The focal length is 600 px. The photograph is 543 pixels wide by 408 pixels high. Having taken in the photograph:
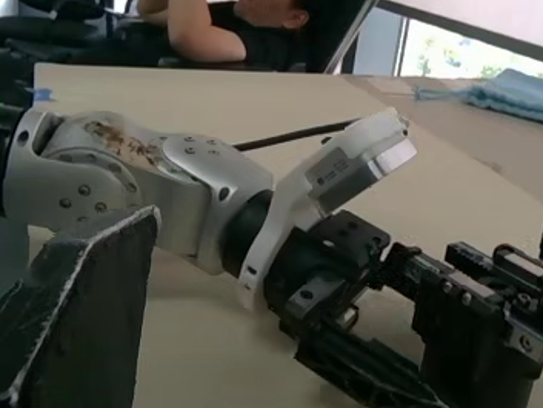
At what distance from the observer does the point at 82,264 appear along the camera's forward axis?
0.243 feet

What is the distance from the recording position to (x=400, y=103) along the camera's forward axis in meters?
0.740

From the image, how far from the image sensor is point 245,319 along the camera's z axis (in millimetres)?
309

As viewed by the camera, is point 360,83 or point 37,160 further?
point 360,83

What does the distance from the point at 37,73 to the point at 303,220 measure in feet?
1.742

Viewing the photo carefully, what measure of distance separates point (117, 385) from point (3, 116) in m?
0.246

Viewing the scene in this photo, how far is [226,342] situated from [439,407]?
10.2 cm

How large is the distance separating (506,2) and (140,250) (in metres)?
1.292

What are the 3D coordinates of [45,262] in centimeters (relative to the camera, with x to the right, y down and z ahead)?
(-2.7, 0.7, 7.6)

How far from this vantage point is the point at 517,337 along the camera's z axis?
223 mm

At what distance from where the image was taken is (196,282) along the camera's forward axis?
334 millimetres

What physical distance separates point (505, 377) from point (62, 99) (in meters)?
0.504

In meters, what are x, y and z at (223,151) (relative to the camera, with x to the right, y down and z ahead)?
(-0.023, -0.027, 0.312)

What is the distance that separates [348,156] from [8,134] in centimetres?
16.0

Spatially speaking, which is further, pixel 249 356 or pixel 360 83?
pixel 360 83

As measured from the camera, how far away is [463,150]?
0.598 meters

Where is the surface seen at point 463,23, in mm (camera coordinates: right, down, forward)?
(434, -403, 1310)

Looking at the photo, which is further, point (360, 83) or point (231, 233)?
point (360, 83)

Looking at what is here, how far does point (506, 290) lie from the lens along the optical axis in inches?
9.45

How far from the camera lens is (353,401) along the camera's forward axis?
0.263 meters

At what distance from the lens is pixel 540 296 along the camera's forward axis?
231 millimetres
